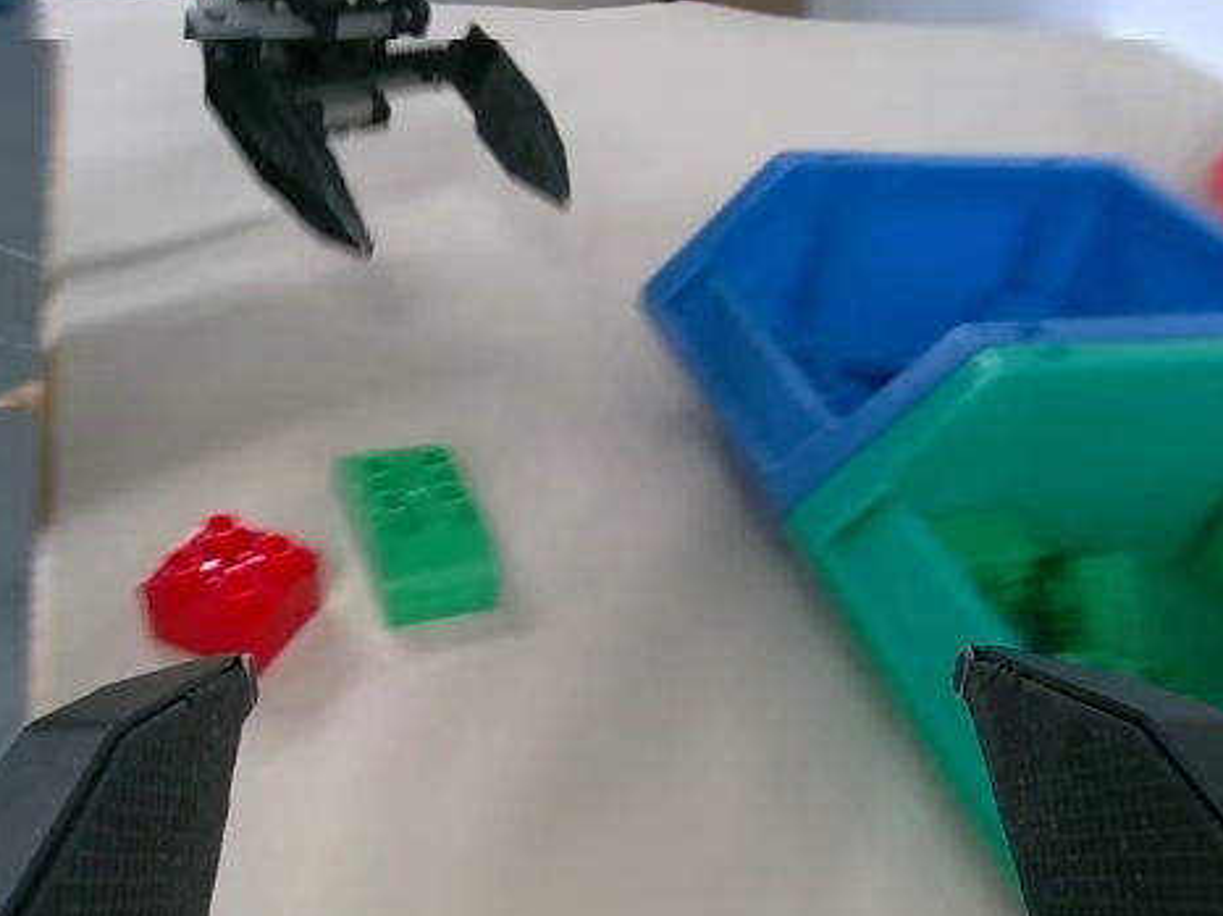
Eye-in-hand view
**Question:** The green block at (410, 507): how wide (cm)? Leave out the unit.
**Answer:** 3.2

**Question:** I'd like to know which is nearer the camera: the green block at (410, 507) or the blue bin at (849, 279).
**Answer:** green block

